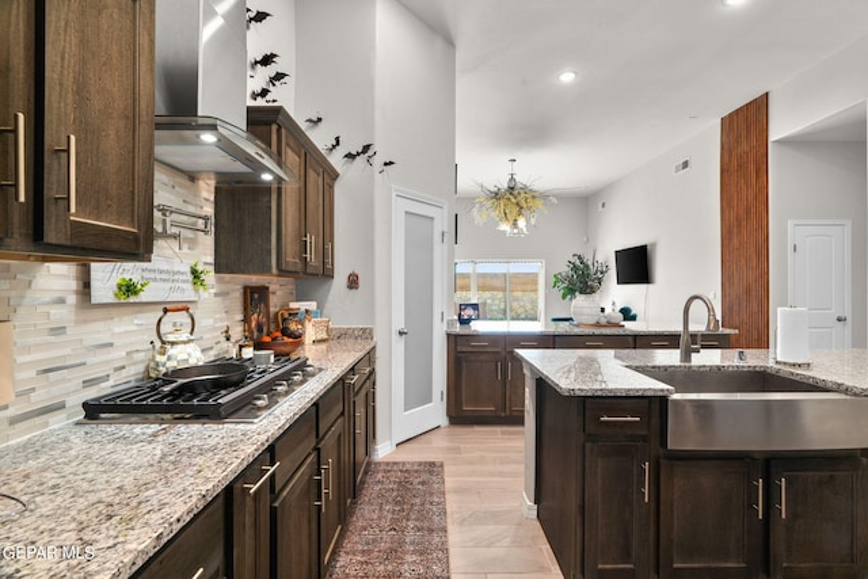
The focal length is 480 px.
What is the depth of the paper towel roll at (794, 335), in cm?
231.4
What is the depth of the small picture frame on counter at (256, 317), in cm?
293.4
